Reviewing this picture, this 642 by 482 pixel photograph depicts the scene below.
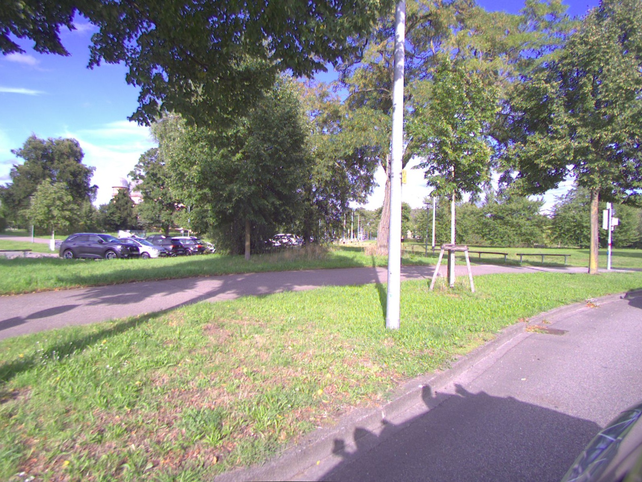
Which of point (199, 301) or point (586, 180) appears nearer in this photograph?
point (199, 301)

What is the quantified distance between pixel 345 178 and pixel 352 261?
29.5 ft

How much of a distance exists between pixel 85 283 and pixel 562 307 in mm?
10981

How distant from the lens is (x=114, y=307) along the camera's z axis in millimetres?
7121

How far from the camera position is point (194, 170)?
14677 millimetres

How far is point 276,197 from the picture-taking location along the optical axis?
52.2 feet

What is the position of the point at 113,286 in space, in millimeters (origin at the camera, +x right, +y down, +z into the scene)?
(-5204, 1087, 9618)

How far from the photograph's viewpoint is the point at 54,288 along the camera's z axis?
9010mm

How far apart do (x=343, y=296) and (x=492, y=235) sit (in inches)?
2305

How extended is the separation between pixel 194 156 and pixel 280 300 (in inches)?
365

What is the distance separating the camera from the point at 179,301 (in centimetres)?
792

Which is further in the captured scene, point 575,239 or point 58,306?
point 575,239

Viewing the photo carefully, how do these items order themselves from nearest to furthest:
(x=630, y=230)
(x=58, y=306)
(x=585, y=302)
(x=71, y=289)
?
(x=58, y=306) < (x=71, y=289) < (x=585, y=302) < (x=630, y=230)

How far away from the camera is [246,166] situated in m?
14.9

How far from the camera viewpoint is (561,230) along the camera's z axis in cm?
5850

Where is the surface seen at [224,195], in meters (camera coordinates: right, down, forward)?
(-3.78, -1.70, 15.19)

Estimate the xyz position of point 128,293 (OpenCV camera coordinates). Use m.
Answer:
(-4.31, 1.13, 8.60)

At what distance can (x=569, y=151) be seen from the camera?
15.0m

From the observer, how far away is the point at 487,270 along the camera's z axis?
1823 centimetres

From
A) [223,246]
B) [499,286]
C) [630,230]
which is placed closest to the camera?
[499,286]

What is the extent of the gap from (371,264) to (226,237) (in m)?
11.7

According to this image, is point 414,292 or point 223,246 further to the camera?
point 223,246

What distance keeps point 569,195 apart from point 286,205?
56415 millimetres
